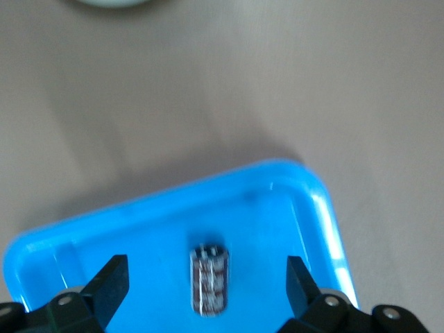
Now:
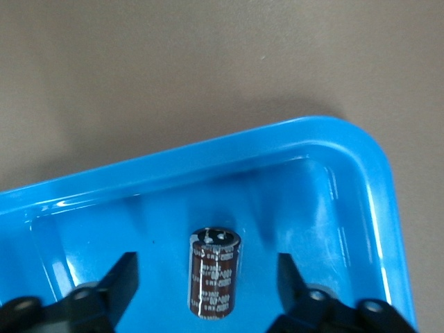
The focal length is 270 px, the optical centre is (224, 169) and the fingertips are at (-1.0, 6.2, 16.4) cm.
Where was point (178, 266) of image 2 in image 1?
[181, 276]
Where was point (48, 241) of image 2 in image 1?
[69, 264]
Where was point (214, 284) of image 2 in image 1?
[210, 288]
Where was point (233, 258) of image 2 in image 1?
[224, 267]
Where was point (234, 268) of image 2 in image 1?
[225, 274]
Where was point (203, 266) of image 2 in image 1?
[201, 274]
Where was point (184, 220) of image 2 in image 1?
[183, 240]
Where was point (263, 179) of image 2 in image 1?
[242, 205]
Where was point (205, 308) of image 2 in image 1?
[205, 308]
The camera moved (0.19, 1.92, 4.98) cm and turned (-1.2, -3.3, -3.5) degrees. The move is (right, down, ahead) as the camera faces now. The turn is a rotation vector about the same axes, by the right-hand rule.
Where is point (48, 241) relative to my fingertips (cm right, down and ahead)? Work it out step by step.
In image 1: (69, 264)
Lens distortion: small
Corrected for the turn = (69, 264) rotated by (1.2, 3.3, 3.5) degrees = (85, 246)
Shift in x = 85 - 48 = 37 px
Pixels from centre = 85 - 224 = -139 px
Depth = (focal length × move right - pixels from centre × move ahead) / shift = (270 × 0.19 - (-139) × 4.98) / 37 = (51.3 - (-692.22)) / 37 = 743.52 / 37 = 20.1 cm
Right of the camera ≈ -13.3 cm
Down from the camera ≈ 5.4 cm
Offset = (right, down, depth) - fingertips = (-13.3, 5.4, 20.1) - (-1.0, 6.2, 16.4) = (-12.3, -0.8, 3.7) cm
Would the fingertips close on that exact spot? no
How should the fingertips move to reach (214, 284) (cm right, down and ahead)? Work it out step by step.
In image 1: (210, 288)
Lens distortion: small
Corrected for the turn = (210, 288) rotated by (1.2, 3.3, 3.5) degrees = (219, 280)
Shift in x = 219 - 214 = 5 px, too small to triangulate
Depth by eye ≈ 15.0 cm
Right of the camera = (x - centre x) × depth / focal length = (214 - 224) × 15.0 / 270 = -0.6 cm
Down from the camera = (y - centre y) × depth / focal length = (284 - 169) × 15.0 / 270 = 6.4 cm
Offset = (right, down, depth) - fingertips = (-0.6, 6.4, 15.0) - (-1.0, 6.2, 16.4) = (0.4, 0.2, -1.4) cm
Would the fingertips close on that exact spot? yes
